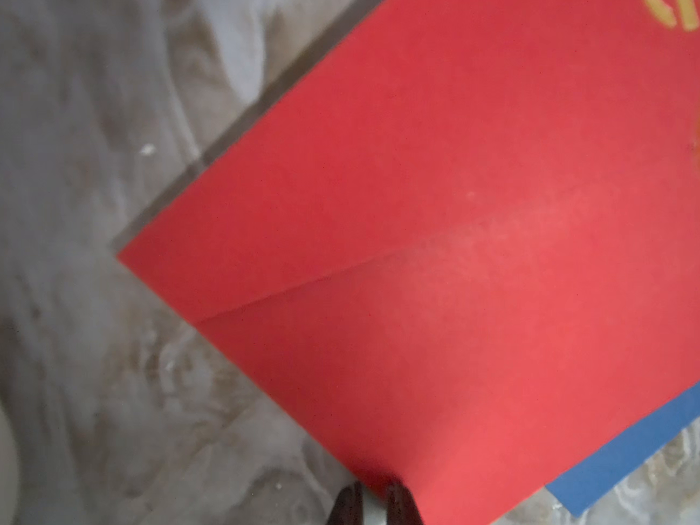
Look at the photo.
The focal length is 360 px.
### Is the red envelope seen at (579, 166) on the left or right of the gripper as seen in the photo?
Right

### In the gripper frame, how far must I translate up or down so I'm aligned with the red envelope seen at (579, 166)?
7.7 centimetres up

### With 3.4 centimetres more along my pointing direction, would I still be short of the red envelope seen at (579, 166)? True or false?
False

